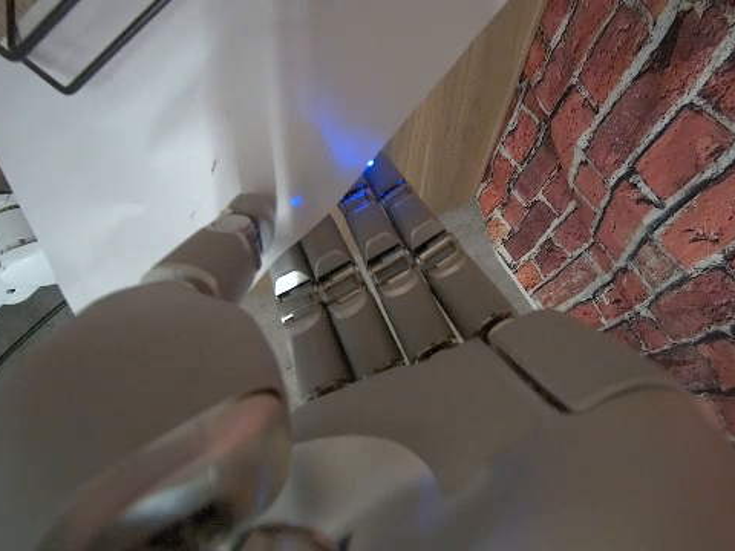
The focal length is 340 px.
Taking 30 in as the threshold, is the surface at 617,172 beyond it from the camera?
no
Give the depth of the surface at 490,91 relative to the camera. Give it in inches. Tell me briefly.
About 22.8 in.
Depth reading at the surface at 685,163? Give it in inches. Answer in a sentence.
The depth is 14.0 in.
Tell me the distance from the viewpoint to the surface at 596,57. Give it in inches. Answer in a sentence.
The surface at 596,57 sits about 16.7 in away.
Where along the depth axis is the surface at 431,185, counting from the camera? Give it in inches. Answer in a sentence.
The surface at 431,185 sits about 29.6 in away.
Of the two, the surface at 614,104 and the surface at 721,257, which one is farther back? Answer in a sentence.
The more distant is the surface at 614,104.
What distance separates the surface at 685,163 from the surface at 490,91? Give it in inches. Tell me briefly.
Approximately 12.4 in.
How much is the distance from the surface at 431,185 to the surface at 617,172? Give it in inches. Tell me briefly.
~14.9 in
